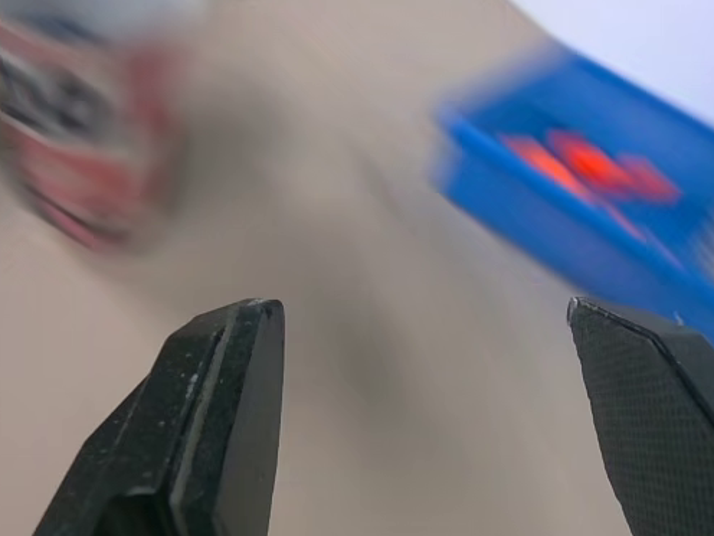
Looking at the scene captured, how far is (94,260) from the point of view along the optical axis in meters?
0.268

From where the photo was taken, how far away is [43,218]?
0.900 feet

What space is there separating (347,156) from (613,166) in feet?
0.797

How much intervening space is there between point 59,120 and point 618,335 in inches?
8.38

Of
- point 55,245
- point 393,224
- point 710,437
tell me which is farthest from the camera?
point 393,224

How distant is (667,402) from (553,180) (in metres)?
0.305

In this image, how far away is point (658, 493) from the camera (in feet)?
0.232

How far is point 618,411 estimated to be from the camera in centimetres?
8.3

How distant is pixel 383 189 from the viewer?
379 millimetres

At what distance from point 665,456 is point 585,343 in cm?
2.9

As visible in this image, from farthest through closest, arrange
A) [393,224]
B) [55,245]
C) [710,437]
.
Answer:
[393,224], [55,245], [710,437]

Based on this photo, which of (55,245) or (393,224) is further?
(393,224)

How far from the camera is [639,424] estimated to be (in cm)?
7.6

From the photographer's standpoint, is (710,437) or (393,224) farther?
(393,224)

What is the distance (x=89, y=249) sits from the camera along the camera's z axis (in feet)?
0.889

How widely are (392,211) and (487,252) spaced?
0.069 metres

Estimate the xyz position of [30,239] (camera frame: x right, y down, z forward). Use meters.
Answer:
(-0.153, -0.013, 0.264)

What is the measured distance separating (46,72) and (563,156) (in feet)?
1.277

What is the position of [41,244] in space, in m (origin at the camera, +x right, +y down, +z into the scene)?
(-0.148, -0.011, 0.264)

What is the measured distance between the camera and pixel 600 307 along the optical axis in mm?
93

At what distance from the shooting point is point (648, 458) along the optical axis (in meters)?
0.073

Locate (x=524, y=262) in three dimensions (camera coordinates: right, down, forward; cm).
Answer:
(11.3, -0.3, 37.3)
